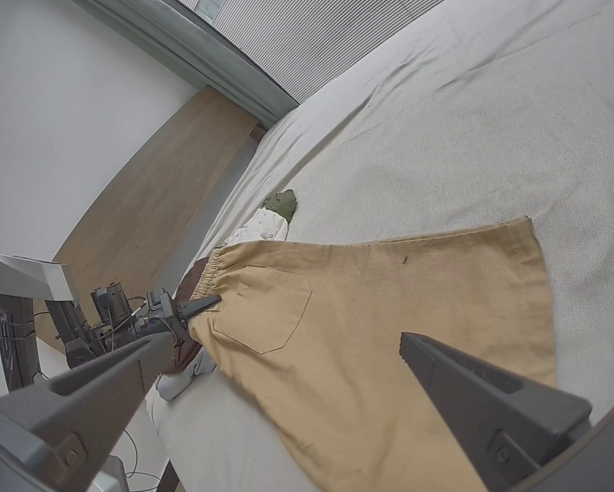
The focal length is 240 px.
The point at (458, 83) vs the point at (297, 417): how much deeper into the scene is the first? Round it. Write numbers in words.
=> four inches
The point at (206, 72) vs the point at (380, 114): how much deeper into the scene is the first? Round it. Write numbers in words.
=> twenty-four inches
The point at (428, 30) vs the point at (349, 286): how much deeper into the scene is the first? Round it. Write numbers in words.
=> nine inches
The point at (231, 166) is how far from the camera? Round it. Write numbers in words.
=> forty-nine inches
